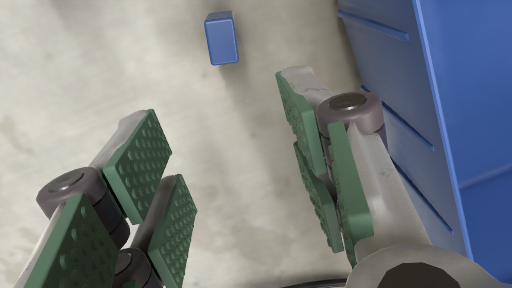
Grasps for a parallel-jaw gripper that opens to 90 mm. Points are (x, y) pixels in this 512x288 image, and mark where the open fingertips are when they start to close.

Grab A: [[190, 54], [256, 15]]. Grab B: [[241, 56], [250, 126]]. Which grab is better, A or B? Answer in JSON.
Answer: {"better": "A", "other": "finger_hits_object"}

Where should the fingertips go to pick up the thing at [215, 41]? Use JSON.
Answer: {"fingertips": [[192, 37], [253, 31]]}

